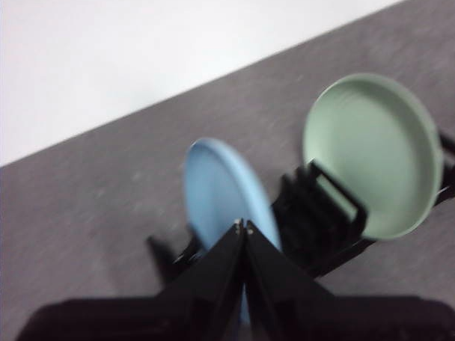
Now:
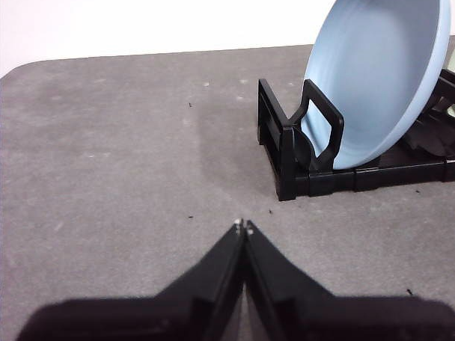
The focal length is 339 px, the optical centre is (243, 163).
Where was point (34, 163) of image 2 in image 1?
out of view
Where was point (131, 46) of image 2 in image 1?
[11, 155]
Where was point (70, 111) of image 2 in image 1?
out of view
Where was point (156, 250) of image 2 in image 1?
out of view
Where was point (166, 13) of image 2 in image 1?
[34, 115]
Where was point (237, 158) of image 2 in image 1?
hidden
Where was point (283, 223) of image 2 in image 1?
out of view
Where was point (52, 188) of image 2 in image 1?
out of view
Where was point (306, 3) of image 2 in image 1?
[174, 59]
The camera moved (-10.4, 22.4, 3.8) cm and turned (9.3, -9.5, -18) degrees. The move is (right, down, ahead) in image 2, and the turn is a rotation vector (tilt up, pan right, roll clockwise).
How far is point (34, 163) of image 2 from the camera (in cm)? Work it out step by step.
In image 1: out of view, so can't triangulate
Depth by eye ≈ 38.2 cm
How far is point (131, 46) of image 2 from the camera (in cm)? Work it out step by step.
In image 1: (11, 155)
Lens distortion: small
Corrected for the turn = (11, 155) rotated by (-9.3, 9.5, 18) degrees = (90, 151)
Shift in y = 151 - 46 = 105 px
Pixels from centre = 151 - 163 = -12 px
Depth = (focal length × move down - pixels from centre × move ahead) / shift = (339 × 22.4 - (-12) × 3.8) / 105 = (7593.6 - (-45.6)) / 105 = 7639.2 / 105 = 72.8 cm
